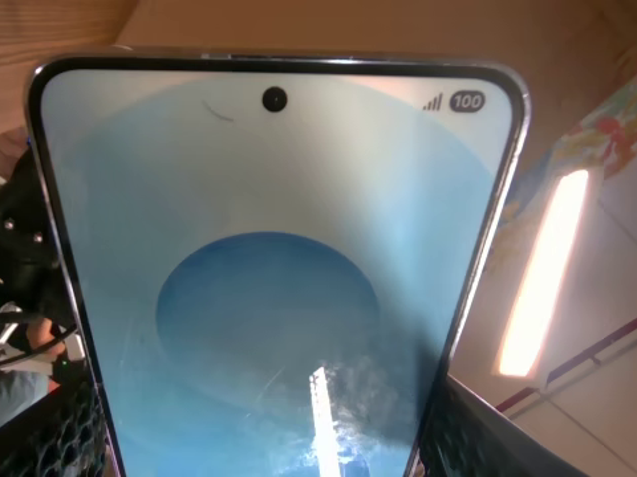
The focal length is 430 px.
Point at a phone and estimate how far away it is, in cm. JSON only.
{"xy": [274, 186], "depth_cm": 6.6}
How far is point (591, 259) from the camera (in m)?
2.40
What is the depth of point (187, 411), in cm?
9.0
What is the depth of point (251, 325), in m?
0.08
